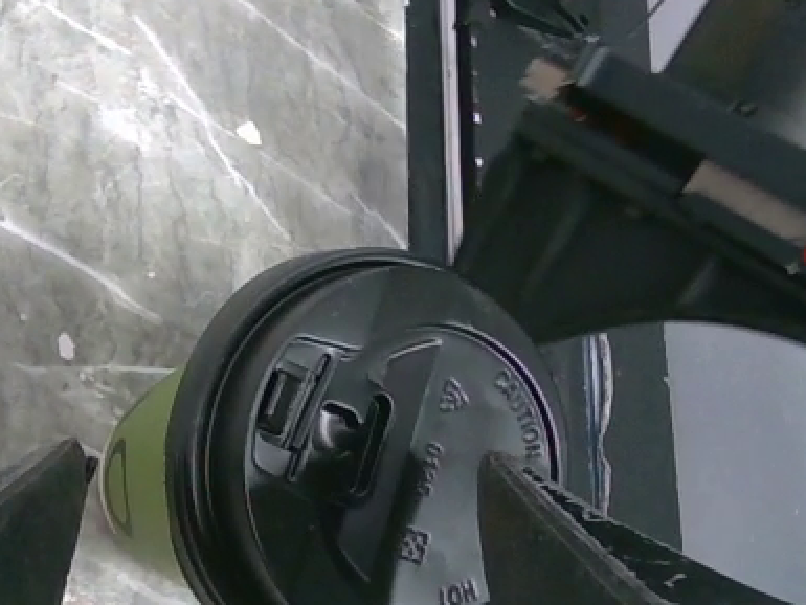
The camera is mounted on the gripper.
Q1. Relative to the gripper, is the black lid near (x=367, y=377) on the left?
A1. nope

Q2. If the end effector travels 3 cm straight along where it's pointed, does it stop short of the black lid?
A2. nope

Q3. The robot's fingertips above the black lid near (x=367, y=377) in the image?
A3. nope

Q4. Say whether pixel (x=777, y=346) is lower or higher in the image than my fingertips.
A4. higher

